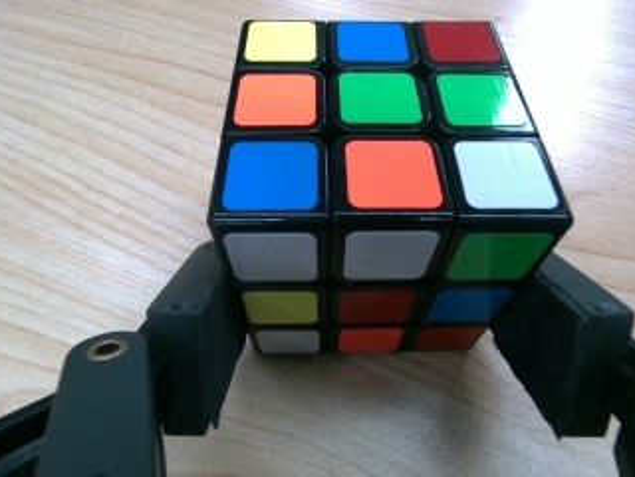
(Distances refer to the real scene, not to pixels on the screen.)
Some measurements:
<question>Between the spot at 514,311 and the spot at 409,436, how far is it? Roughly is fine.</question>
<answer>They're about 4 centimeters apart.</answer>
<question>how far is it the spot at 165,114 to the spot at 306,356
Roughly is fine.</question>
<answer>Around 11 centimeters.</answer>
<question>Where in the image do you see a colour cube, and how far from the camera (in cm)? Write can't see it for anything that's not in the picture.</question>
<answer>380,169, 6 centimeters</answer>
